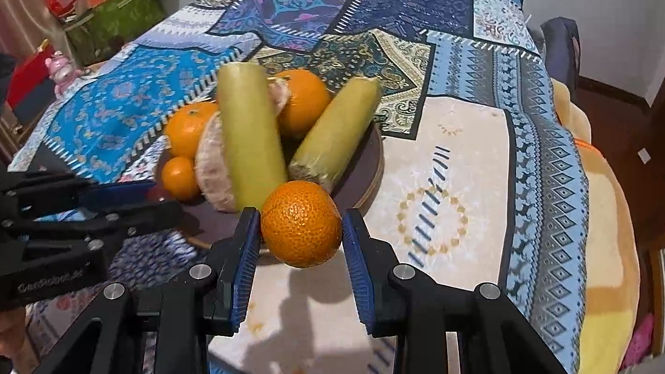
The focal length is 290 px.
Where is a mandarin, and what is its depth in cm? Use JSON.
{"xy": [301, 224], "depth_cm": 10.3}
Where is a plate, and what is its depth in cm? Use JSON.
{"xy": [373, 160], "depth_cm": 20.8}
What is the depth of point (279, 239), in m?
0.105
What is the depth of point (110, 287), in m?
0.062
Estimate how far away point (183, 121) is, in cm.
22.2
